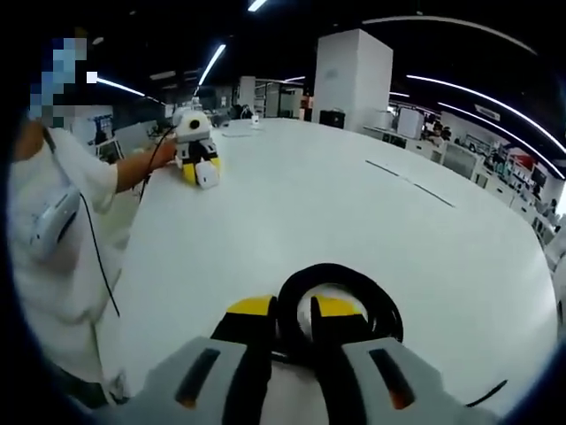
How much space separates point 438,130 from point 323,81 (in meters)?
2.56

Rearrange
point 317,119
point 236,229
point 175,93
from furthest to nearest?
1. point 175,93
2. point 317,119
3. point 236,229

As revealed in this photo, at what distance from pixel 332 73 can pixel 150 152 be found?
335.4 cm

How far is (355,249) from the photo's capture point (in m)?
0.20

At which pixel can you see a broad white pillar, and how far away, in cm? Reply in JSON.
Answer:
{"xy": [352, 80], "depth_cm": 226.0}

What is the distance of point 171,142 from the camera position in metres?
0.40

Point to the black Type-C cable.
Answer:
(355,282)

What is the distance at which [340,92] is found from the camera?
2552 millimetres

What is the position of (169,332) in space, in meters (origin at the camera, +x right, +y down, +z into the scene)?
(-0.092, 0.086, 0.098)

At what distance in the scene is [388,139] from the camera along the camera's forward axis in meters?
2.43

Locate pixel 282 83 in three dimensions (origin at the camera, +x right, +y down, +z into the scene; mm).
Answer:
(-332, -4457, 5115)

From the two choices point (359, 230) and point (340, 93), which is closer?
point (359, 230)

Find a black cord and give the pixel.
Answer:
(98,257)

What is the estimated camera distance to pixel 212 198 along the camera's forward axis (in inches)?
10.62

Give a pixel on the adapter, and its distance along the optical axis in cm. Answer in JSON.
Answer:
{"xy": [205, 175], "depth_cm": 28.9}

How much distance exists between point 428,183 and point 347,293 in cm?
46.7

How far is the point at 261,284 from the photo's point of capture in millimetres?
150

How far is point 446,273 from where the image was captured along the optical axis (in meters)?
0.16

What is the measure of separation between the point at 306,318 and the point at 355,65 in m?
3.27

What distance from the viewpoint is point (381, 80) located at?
237.5 cm

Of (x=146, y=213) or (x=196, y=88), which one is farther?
(x=196, y=88)
